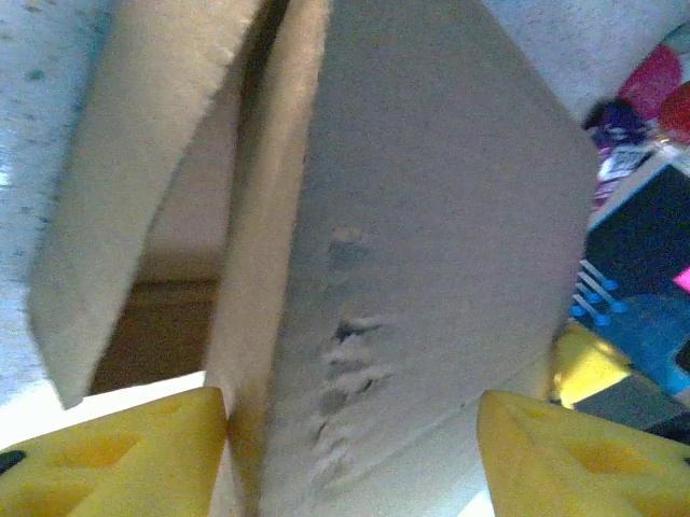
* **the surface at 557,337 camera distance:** 25 centimetres
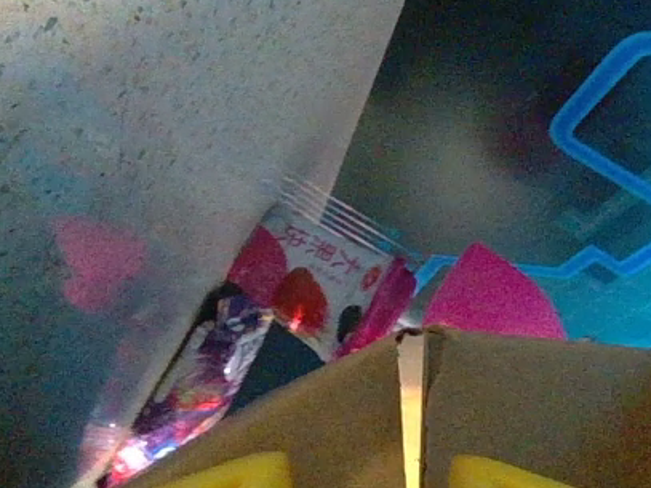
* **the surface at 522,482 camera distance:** 8 centimetres
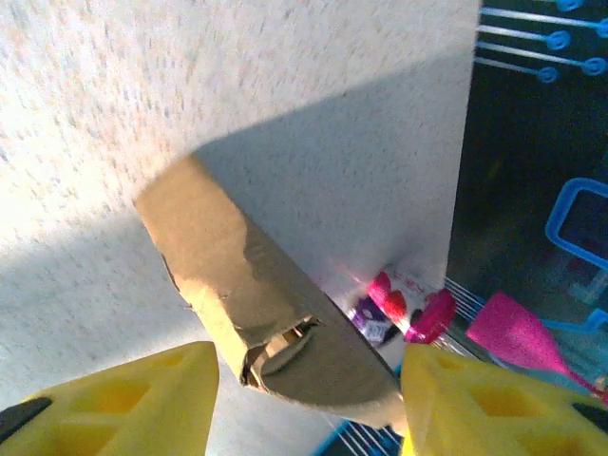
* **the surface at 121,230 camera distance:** 26 centimetres
